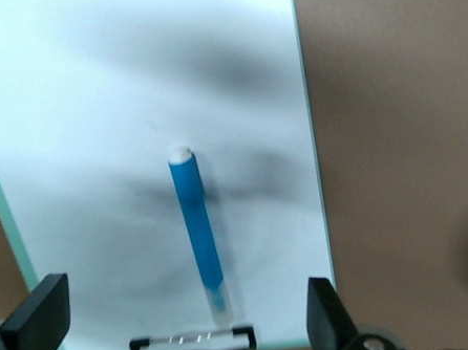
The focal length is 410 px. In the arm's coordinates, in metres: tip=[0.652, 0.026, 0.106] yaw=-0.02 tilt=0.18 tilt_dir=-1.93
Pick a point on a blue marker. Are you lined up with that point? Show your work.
Blue marker: at (185, 171)
Spot straight below the gripper: (210, 184)
Offset right in the picture ≈ -0.014 m
Offset up in the picture ≈ 0.014 m
Picture right, in the arm's axes = (cos(yaw), sin(yaw)) = (cos(-0.02), sin(-0.02)) = (1.000, -0.020)
Picture up, in the arm's axes = (-sin(yaw), cos(yaw)) = (0.020, 1.000)
Move = offset right × picture right + offset up × picture up = -0.014 × (1.000, -0.020) + 0.014 × (0.020, 1.000) = (-0.014, 0.014) m
Target = tip + move = (0.652, 0.026) + (-0.014, 0.014) = (0.638, 0.040) m
Distance to move = √((-0.014)² + 0.014²) = 0.01980 m
Lined up (within 0.02 m)? 0.01980 < 0.02, so yes
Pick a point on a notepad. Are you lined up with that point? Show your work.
Notepad: at (103, 42)
Spot straight below the gripper: (210, 184)
Offset right in the picture ≈ -0.063 m
Offset up in the picture ≈ 0.091 m
Picture right, in the arm's axes = (cos(yaw), sin(yaw)) = (cos(-0.02), sin(-0.02)) = (1.000, -0.020)
Picture up, in the arm's axes = (-sin(yaw), cos(yaw)) = (0.020, 1.000)
Move = offset right × picture right + offset up × picture up = -0.063 × (1.000, -0.020) + 0.091 × (0.020, 1.000) = (-0.061, 0.092) m
Target = tip + move = (0.652, 0.026) + (-0.061, 0.092) = (0.591, 0.118) m
Distance to move = √((-0.061)² + 0.092²) = 0.110 m
Lined up (within 0.02 m)? 0.110 ≥ 0.02, so no
